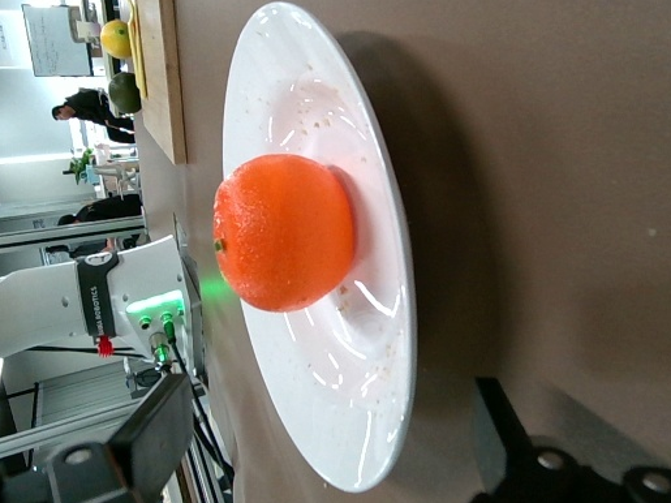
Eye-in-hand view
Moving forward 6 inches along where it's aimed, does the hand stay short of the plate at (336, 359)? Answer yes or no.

No

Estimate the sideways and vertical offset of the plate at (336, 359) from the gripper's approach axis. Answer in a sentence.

It's 0.2 inches to the left and 1.1 inches down in the gripper's frame.

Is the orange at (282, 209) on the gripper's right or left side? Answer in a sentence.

I'd say left.

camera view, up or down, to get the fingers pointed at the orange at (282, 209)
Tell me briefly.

Looks like up.

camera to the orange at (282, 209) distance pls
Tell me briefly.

Maybe 8.5 inches.

